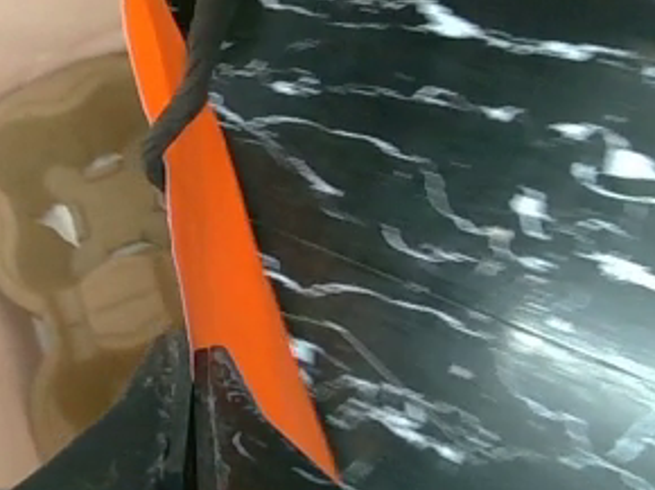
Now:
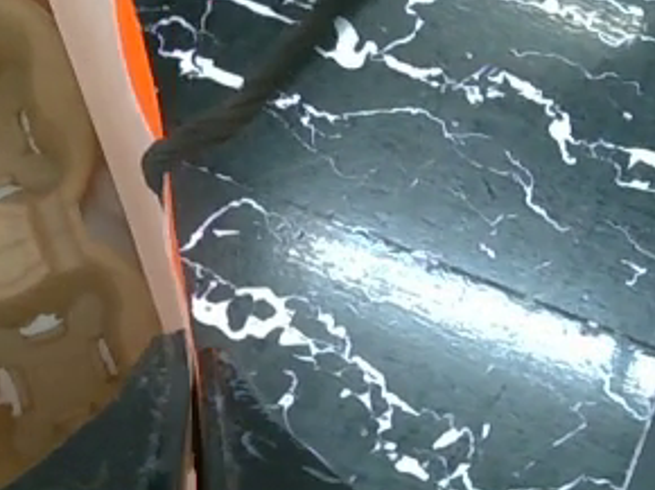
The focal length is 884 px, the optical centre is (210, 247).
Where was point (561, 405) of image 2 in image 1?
out of view
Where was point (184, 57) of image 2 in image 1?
[608, 260]
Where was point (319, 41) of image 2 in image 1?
out of view
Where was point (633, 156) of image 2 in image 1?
out of view
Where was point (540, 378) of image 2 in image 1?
out of view
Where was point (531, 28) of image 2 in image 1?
out of view
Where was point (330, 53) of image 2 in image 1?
out of view
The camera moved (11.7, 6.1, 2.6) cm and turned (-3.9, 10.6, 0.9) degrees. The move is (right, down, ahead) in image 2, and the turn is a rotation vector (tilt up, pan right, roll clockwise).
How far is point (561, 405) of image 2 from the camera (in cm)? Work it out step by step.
Match in image 1: out of view, so can't triangulate
Depth by eye ≈ 38.0 cm
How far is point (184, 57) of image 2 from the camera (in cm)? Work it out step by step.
Match in image 1: (608, 260)
Lens distortion: small
Without the rotation = (608, 260) rotated by (3.9, -10.6, -0.9) degrees = (425, 196)
Shift in x = 425 − 184 = 241 px
Pixels from centre = 425 − 210 = 215 px
Depth = (focal length × move right − pixels from centre × move ahead) / shift = (884 × 11.7 − 215 × 2.6) / 241 = (10342.8 − 559) / 241 = 9783.8 / 241 = 40.6 cm
